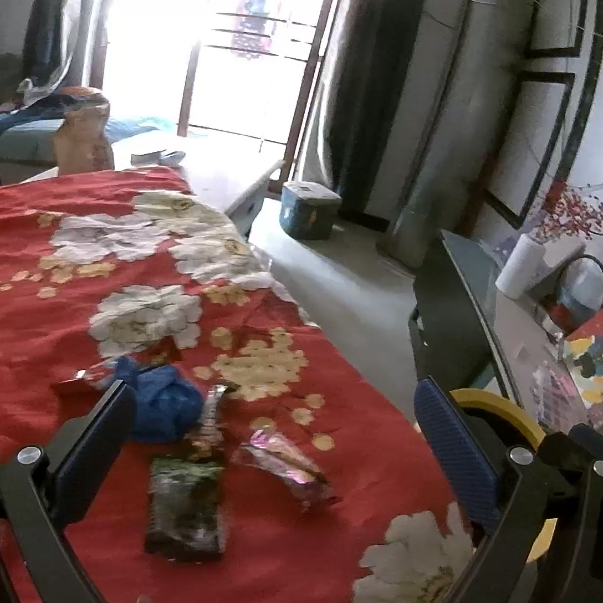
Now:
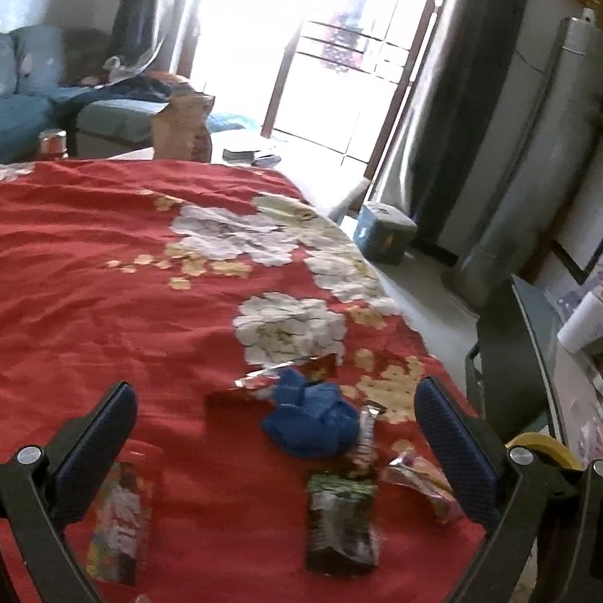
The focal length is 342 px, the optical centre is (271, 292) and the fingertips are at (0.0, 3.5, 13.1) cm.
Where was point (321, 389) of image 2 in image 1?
[156, 373]
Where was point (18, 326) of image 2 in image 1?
out of view
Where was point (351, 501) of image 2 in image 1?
[186, 484]
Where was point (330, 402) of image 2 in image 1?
[162, 385]
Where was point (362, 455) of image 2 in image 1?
[205, 436]
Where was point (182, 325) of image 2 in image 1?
[43, 330]
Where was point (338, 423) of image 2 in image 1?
[172, 405]
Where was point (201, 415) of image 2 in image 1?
[55, 409]
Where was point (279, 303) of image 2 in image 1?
[136, 295]
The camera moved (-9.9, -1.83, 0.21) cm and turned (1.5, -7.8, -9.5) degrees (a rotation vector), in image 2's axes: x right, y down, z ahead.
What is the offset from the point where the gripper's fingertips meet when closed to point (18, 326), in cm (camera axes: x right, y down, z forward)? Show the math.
In image 1: out of view, so can't triangulate
Estimated depth ≈ 23.2 cm
Right of the camera ≈ -21.6 cm
Down from the camera ≈ 2.9 cm
Offset = (right, down, depth) - fingertips = (-21.6, 2.9, 23.2) - (0.0, 3.5, 13.1) = (-21.6, -0.6, 10.1) cm
Between the fingers? no
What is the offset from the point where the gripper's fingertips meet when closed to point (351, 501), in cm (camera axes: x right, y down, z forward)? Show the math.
In image 1: (186, 484)
Lens distortion: too large to triangulate
Estimated depth ≈ 18.6 cm
Right of the camera ≈ 5.2 cm
Down from the camera ≈ 13.5 cm
Offset = (right, down, depth) - fingertips = (5.2, 13.5, 18.6) - (0.0, 3.5, 13.1) = (5.2, 10.0, 5.5) cm
Between the fingers? no
